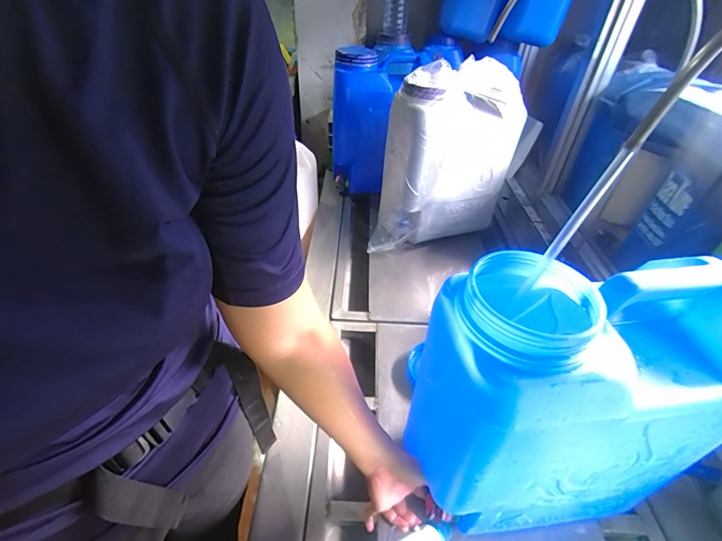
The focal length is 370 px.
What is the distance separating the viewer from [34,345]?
17.6 centimetres

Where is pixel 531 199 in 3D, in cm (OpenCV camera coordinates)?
(57.7, -24.1, 126.8)

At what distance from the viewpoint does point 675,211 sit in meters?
0.783

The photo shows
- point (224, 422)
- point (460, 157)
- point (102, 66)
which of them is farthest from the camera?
point (460, 157)

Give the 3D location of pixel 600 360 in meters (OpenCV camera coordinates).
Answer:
(0.204, 0.076, 0.318)

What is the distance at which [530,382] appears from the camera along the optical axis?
11.82 inches

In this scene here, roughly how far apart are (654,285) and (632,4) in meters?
0.870

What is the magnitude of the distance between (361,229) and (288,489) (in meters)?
0.808

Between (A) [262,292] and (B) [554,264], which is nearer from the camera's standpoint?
(A) [262,292]

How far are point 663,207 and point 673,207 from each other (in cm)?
2.3

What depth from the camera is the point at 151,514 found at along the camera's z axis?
0.341 meters

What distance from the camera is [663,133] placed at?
2.580 ft

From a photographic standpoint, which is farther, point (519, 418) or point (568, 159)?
point (568, 159)

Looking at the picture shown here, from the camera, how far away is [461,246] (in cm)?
106.9

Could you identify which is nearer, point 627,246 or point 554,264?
point 554,264

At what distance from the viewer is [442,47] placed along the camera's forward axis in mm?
1237

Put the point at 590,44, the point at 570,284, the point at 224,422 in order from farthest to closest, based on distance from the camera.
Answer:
the point at 590,44
the point at 224,422
the point at 570,284

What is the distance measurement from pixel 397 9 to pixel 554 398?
129.2 centimetres

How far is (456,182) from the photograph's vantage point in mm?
940

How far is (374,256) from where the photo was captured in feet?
3.354

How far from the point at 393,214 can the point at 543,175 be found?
0.629 meters

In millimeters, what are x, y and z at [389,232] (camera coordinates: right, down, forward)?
(81, -108, 1058)

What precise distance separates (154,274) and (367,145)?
983 millimetres
